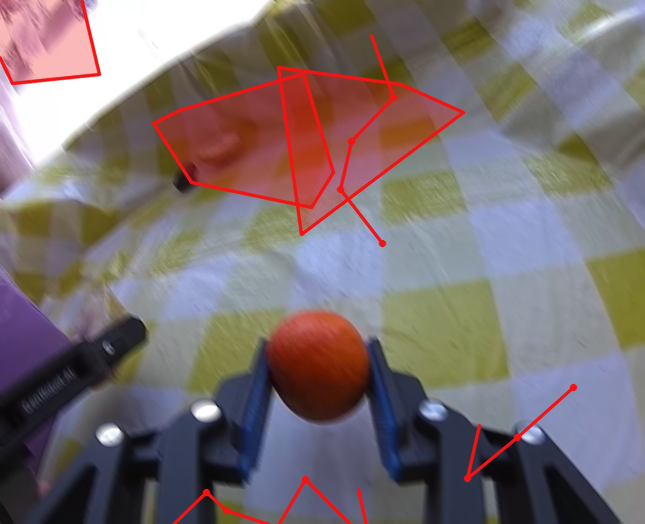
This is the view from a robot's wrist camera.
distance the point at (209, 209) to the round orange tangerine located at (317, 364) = 286 mm.
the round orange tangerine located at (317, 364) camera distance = 94 mm.
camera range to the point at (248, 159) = 406 mm.
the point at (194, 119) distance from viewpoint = 437 mm.
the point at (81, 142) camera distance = 452 mm.
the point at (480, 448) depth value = 63 mm.
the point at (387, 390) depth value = 84 mm.
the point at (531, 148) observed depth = 214 mm.
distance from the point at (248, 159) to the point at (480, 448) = 409 mm.
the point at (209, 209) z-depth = 338 mm.
